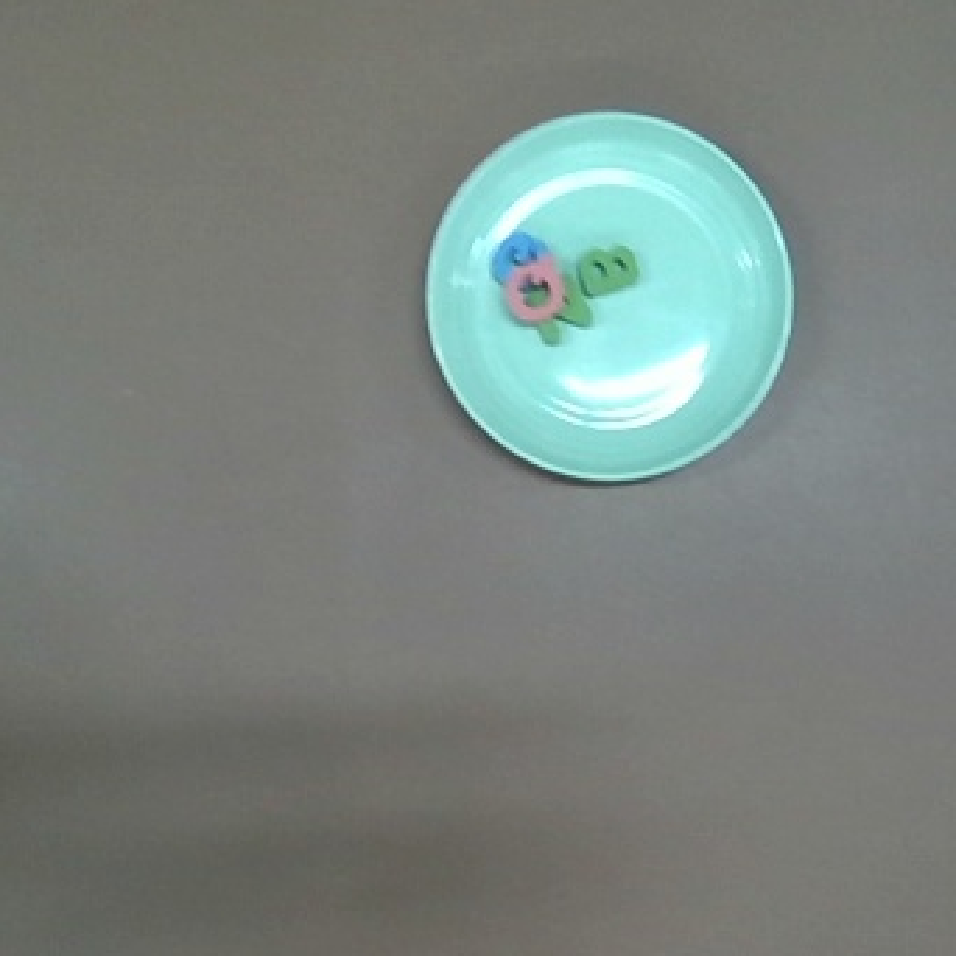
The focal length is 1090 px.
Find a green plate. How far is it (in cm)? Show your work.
Position in the image: (661, 353)
Edges: (479, 166), (740, 427)
Apparent span = √((740 − 479)² + (427 − 166)²) = 369 px
Physical span ≈ 20.0 cm
Distance = focal length × physical span / apparent span = 1090 × 20.0 / 369 = 59.1 cm
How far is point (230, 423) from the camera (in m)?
0.61
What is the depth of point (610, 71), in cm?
60.4
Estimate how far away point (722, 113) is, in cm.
60.5
